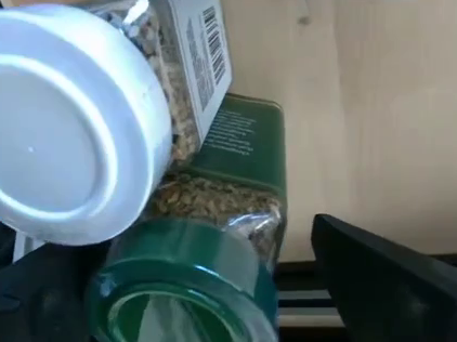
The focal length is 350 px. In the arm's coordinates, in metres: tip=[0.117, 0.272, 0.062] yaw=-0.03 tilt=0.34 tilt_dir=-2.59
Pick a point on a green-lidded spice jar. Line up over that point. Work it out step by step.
Green-lidded spice jar: at (192, 286)
Going straight down, the gripper lands at: (216, 226)
Offset right in the image ≈ 0.002 m
Offset up in the image ≈ 0.016 m (as if seen from straight overhead; perspective puts the point's pixel below the landing spot)
Image right, in the arm's axes = (cos(yaw), sin(yaw)) = (cos(-0.03), sin(-0.03)) = (1.000, -0.030)
Image up, in the arm's axes = (-sin(yaw), cos(yaw)) = (0.030, 1.000)
Move = offset right × image right + offset up × image up = 0.002 × (1.000, -0.030) + 0.016 × (0.030, 1.000) = (0.002, 0.016) m
Target = tip + move = (0.117, 0.272) + (0.002, 0.016) = (0.119, 0.288) m
Distance to move = √(0.002² + 0.016²) = 0.016 m
Already lined up (within 0.02 m)? 0.016 < 0.02, so yes
